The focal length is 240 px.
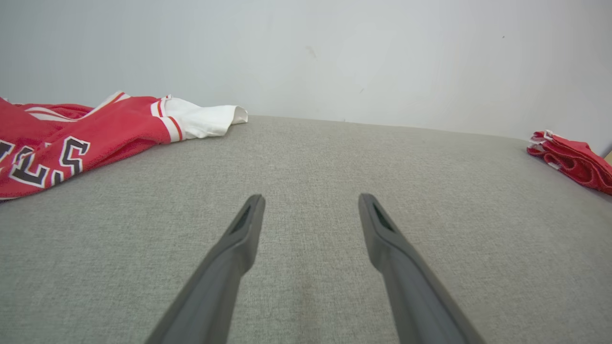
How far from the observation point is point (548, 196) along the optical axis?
0.996ft

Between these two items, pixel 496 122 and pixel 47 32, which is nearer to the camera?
pixel 47 32

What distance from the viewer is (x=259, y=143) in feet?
0.989

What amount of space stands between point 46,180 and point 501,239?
412mm

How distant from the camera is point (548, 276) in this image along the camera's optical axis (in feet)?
0.643

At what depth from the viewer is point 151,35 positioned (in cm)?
52.7

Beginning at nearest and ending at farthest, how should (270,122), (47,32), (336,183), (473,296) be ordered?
1. (473,296)
2. (336,183)
3. (270,122)
4. (47,32)

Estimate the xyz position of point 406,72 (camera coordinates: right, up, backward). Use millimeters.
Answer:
(284, 253, -656)

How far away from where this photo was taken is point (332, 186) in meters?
0.245

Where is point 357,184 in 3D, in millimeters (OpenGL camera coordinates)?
(57, -22, -252)

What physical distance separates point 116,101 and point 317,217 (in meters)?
0.298

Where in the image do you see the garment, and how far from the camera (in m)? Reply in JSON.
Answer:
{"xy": [72, 139], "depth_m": 0.224}

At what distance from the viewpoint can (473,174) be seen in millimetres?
314

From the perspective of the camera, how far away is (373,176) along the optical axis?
0.881ft

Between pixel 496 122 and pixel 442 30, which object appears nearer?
pixel 442 30

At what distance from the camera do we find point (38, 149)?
0.683ft

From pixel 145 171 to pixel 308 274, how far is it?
7.17 inches

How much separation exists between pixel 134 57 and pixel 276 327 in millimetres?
656
